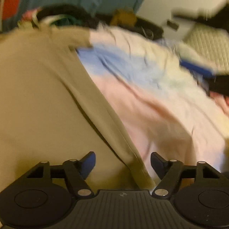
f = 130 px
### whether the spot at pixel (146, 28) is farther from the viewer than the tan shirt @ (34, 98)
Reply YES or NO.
YES

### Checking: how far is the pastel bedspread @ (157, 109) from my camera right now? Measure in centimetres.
about 28.8 cm

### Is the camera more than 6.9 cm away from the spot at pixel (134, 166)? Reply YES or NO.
YES

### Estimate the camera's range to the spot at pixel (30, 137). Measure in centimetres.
about 14.9 cm

